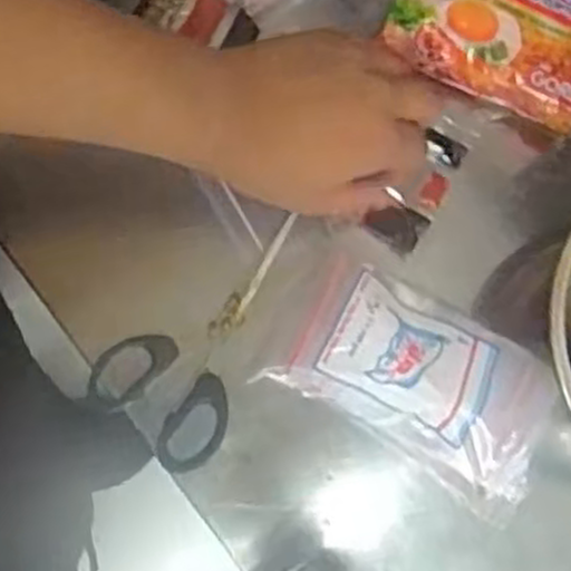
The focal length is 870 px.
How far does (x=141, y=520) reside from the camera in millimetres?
1332

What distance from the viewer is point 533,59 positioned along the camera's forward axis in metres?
0.484

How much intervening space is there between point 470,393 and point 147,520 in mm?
971

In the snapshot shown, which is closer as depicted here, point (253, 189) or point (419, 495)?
point (253, 189)

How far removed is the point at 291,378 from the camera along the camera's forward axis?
1.485ft

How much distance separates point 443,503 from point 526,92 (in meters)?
0.228

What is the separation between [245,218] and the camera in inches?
19.22

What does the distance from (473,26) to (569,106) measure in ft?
0.226

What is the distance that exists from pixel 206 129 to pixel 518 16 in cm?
20.6

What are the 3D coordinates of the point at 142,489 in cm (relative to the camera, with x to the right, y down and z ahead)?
(-21.3, 29.8, 133.2)

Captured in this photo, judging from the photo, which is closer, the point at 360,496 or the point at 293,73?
the point at 293,73

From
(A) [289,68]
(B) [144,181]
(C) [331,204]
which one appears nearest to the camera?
(A) [289,68]

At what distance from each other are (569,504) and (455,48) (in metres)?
0.272

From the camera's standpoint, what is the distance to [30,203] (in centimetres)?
61.1

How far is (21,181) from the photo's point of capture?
61.4 cm

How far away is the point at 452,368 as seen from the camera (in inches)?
17.86

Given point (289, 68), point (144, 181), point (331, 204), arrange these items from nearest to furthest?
point (289, 68)
point (331, 204)
point (144, 181)

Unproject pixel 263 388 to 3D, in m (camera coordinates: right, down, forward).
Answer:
(-0.012, 0.055, 0.485)

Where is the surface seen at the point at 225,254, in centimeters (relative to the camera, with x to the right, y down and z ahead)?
(-3.5, -1.8, 51.3)

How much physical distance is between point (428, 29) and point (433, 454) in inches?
9.04

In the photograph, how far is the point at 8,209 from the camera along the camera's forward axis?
61.4 cm

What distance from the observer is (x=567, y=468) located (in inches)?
21.38
